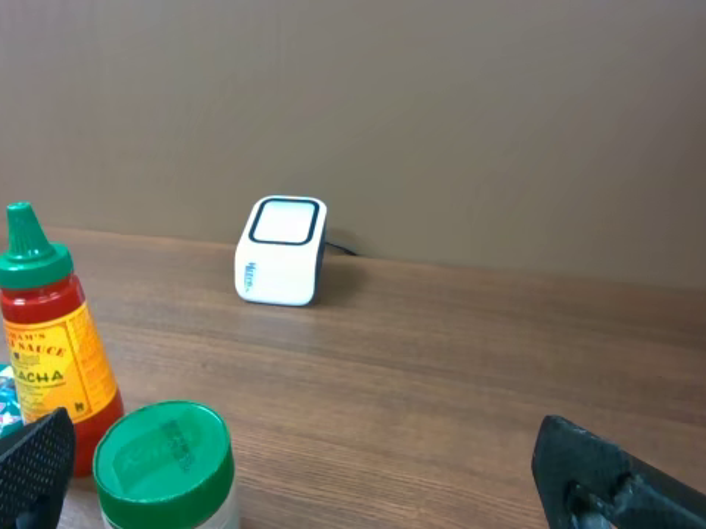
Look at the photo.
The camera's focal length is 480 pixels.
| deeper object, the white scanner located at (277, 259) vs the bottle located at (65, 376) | white scanner |
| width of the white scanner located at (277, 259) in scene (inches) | 3.7 |
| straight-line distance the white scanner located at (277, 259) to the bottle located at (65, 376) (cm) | 26.3 |
